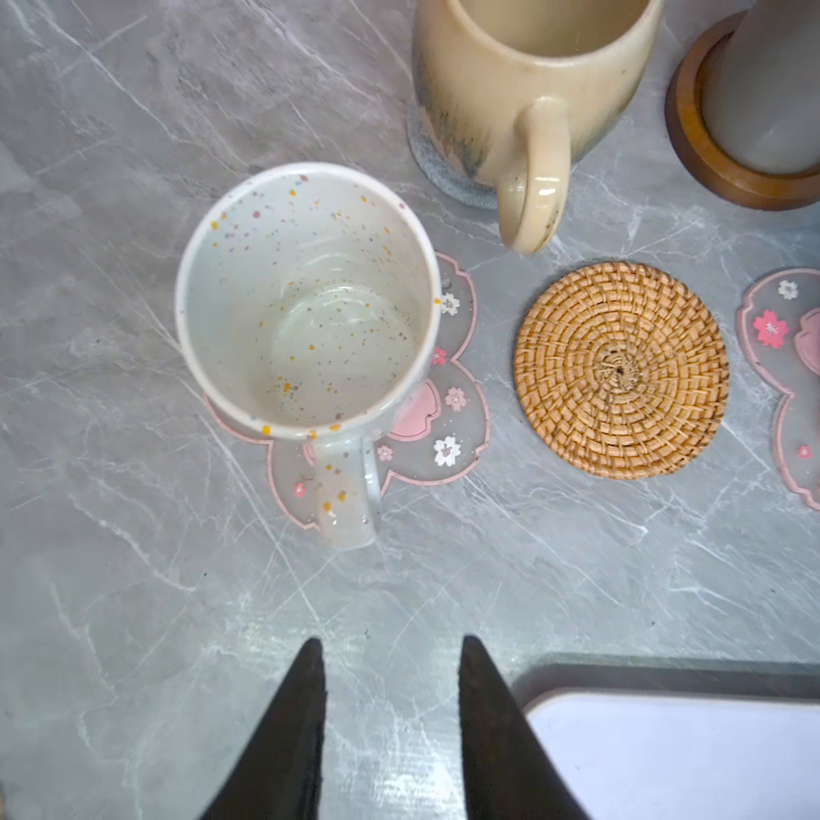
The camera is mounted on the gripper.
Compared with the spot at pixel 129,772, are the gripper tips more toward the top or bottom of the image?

Top

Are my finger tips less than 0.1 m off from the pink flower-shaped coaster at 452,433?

No

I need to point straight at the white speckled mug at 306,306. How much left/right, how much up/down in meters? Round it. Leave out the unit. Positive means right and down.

-0.05, -0.02

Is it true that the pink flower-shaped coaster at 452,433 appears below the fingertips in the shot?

No

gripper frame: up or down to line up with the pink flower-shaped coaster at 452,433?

down

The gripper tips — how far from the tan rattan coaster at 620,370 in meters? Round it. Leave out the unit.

0.20

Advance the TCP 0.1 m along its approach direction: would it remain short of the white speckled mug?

Yes

